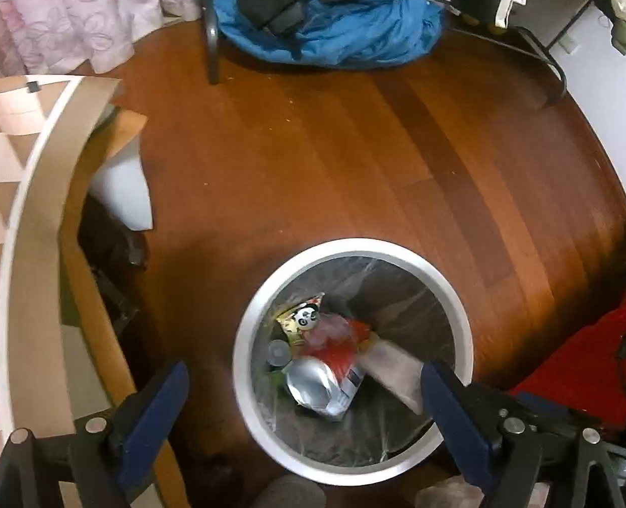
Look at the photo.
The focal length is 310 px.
camera distance the point at <503, 367> minus the panda-print wrapper near <303, 318> = 16.2 cm
lens-to-wooden floor near <351, 159> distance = 66.2 cm
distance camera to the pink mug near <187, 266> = not visible
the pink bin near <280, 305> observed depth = not found
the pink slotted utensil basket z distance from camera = can't see any pink slotted utensil basket
